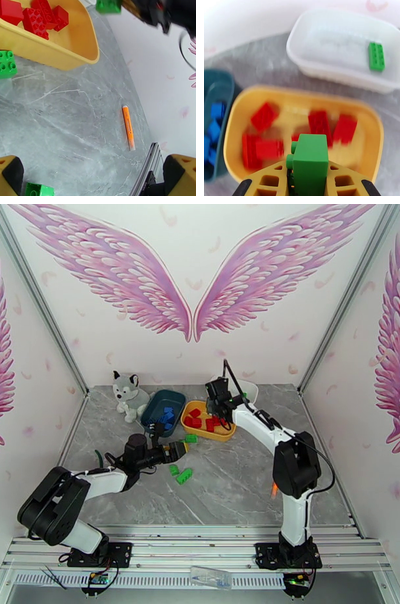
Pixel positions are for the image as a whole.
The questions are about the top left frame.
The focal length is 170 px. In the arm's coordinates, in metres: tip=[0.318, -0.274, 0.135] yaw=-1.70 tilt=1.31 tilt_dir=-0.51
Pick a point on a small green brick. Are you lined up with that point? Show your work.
Small green brick: pixel (37, 192)
Going straight down, the gripper lands at: (4, 166)
Gap right in the image ≈ 0.033 m
Gap up in the image ≈ -0.023 m
Image right, in the arm's axes = (cos(yaw), sin(yaw)) = (cos(-1.70), sin(-1.70)) = (-0.129, -0.992)
Image up, in the arm's axes = (-sin(yaw), cos(yaw)) = (0.992, -0.129)
Move = gap right × image right + gap up × image up = 0.033 × (-0.129, -0.992) + (-0.023) × (0.992, -0.129) = (-0.027, -0.030) m
Goal = tip + move = (0.318, -0.274) + (-0.027, -0.030) = (0.291, -0.304) m
Length of the move = √((-0.027)² + (-0.030)²) = 0.040 m
Lined up (within 0.02 m)? 0.040 ≥ 0.02, so no
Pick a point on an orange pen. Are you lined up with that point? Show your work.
Orange pen: pixel (129, 133)
Going straight down, the gripper lands at: (4, 166)
Gap right in the image ≈ 0.329 m
Gap up in the image ≈ 0.143 m
Image right, in the arm's axes = (cos(yaw), sin(yaw)) = (cos(-1.70), sin(-1.70)) = (-0.129, -0.992)
Image up, in the arm's axes = (-sin(yaw), cos(yaw)) = (0.992, -0.129)
Move = gap right × image right + gap up × image up = 0.329 × (-0.129, -0.992) + 0.143 × (0.992, -0.129) = (0.099, -0.345) m
Goal = tip + move = (0.318, -0.274) + (0.099, -0.345) = (0.417, -0.619) m
Length of the move = √(0.099² + (-0.345)²) = 0.359 m
Lined up (within 0.02 m)? 0.359 ≥ 0.02, so no
